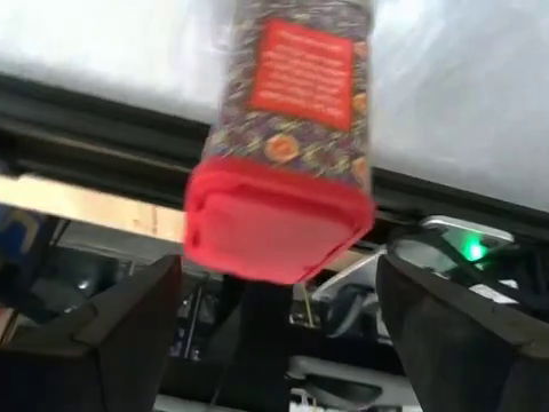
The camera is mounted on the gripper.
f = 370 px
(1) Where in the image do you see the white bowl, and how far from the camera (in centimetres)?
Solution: not found
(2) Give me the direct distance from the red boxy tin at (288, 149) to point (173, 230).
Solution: about 21.9 cm
